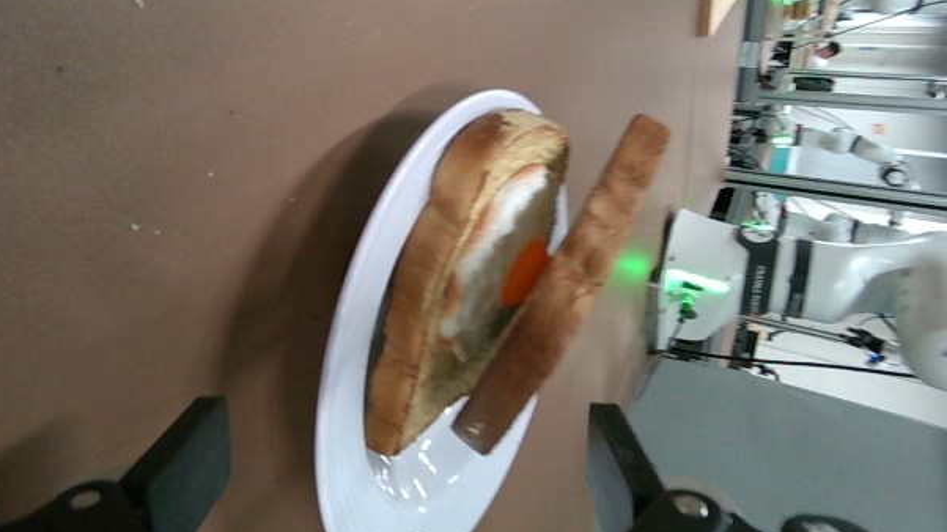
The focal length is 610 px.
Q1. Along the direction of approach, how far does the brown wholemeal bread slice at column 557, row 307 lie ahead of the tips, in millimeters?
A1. 43 mm

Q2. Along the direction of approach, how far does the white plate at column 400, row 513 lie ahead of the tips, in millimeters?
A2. 86 mm

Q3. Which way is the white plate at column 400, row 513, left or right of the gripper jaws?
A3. left

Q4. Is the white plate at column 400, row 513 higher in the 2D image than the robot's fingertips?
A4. no

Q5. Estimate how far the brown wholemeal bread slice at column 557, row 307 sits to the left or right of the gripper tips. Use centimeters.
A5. right: 4.7 cm

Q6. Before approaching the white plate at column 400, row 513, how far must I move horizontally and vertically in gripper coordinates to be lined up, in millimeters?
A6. left: 10 mm; down: 76 mm

